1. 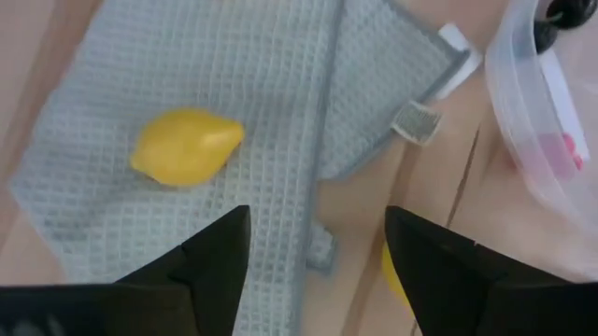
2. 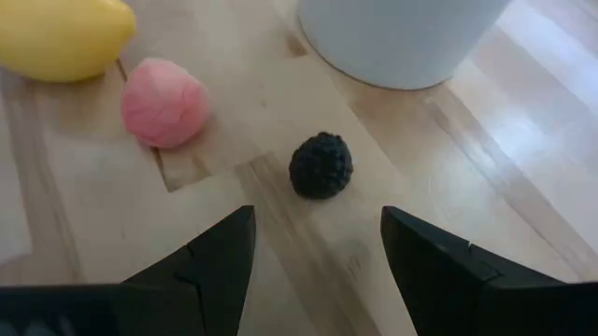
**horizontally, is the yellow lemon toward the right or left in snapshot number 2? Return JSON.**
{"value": "left"}

